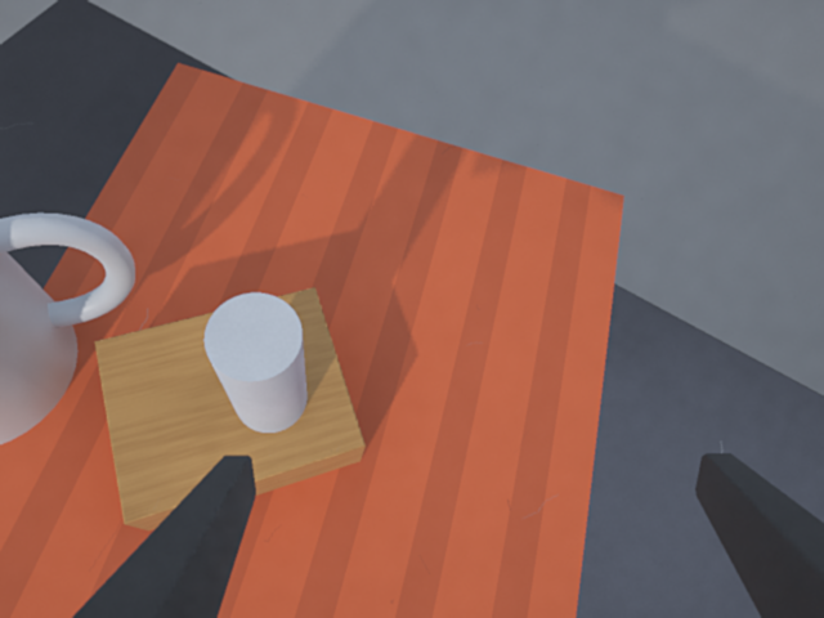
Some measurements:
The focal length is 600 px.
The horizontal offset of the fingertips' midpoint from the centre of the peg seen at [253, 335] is 68 millimeters.
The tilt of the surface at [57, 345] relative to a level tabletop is 90 deg.
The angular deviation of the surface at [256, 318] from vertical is 90 deg.
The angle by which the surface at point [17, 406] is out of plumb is 0 deg.
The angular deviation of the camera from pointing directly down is 25 deg.
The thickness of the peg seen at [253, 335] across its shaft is 27 millimeters.
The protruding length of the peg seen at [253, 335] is 63 millimeters.
